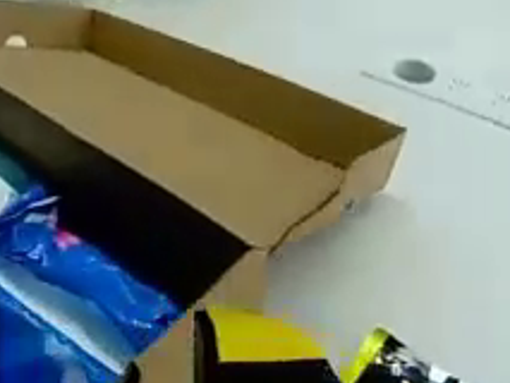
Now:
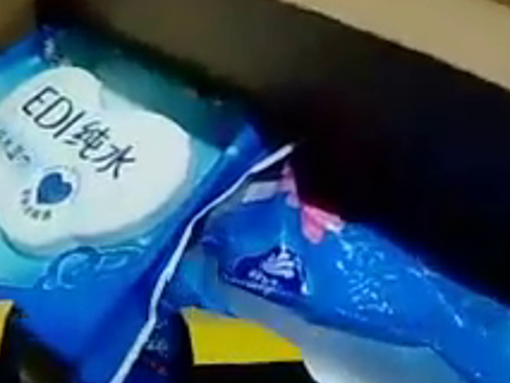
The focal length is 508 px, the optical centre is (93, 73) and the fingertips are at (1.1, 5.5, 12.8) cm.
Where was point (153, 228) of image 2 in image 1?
out of view
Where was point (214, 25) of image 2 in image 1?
[36, 131]
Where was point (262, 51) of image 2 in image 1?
[59, 149]
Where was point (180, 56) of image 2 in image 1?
[16, 144]
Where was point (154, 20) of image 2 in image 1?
[5, 122]
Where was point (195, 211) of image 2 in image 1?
out of view
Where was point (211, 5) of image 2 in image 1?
[36, 121]
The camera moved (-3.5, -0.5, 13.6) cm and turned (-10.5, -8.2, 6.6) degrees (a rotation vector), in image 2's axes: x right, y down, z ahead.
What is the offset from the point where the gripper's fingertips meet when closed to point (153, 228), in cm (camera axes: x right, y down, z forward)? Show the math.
In image 1: out of view, so can't triangulate
Depth ~ 15.2 cm
Right of the camera ~ 1.9 cm
Down from the camera ~ 4.8 cm
From the fingertips = (right, down, depth) - fingertips = (1.9, 4.8, 15.2) - (1.1, 5.5, 12.8) = (0.8, -0.7, 2.4) cm
Would closing now pinch that exact spot? no
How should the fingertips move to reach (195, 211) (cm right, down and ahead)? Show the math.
In image 1: out of view, so can't triangulate
Depth ~ 13.9 cm
Right of the camera ~ 2.9 cm
Down from the camera ~ 4.0 cm
From the fingertips = (right, down, depth) - fingertips = (2.9, 4.0, 13.9) - (1.1, 5.5, 12.8) = (1.8, -1.5, 1.1) cm
Would closing now pinch that exact spot? maybe
